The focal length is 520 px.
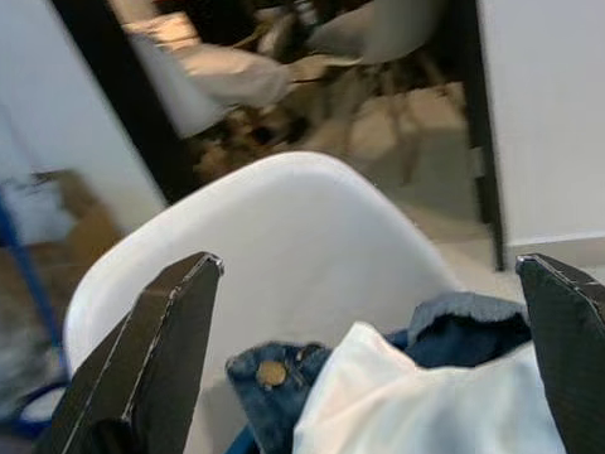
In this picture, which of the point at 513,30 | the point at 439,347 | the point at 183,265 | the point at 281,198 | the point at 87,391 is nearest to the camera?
the point at 87,391

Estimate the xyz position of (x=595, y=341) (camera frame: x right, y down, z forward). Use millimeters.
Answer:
(47, 18, 80)

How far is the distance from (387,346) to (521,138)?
811mm

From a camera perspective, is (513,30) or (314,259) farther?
(513,30)

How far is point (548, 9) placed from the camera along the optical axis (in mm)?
852

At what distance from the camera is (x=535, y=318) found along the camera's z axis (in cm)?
10.6

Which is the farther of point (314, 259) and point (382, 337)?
point (314, 259)

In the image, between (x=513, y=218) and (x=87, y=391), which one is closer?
(x=87, y=391)

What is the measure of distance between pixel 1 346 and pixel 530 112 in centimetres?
129.3

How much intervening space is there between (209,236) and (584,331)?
0.339 metres

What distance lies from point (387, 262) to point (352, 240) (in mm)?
40

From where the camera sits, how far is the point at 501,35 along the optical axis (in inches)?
35.02

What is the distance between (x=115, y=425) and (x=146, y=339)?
0.014 m

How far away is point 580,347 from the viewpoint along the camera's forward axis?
3.33 inches

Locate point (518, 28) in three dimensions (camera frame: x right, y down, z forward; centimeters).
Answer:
(38.5, -35.4, 87.7)

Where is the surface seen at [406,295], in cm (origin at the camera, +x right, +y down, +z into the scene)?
(9.3, 6.2, 45.7)

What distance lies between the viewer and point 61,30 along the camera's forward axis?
39.43 inches

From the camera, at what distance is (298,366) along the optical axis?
13.19 inches

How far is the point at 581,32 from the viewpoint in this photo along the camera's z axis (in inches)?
33.97

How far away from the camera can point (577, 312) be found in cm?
8.6

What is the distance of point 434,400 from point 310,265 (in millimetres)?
207

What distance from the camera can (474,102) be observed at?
969 mm

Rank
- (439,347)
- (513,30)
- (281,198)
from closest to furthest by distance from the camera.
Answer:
(439,347) → (281,198) → (513,30)
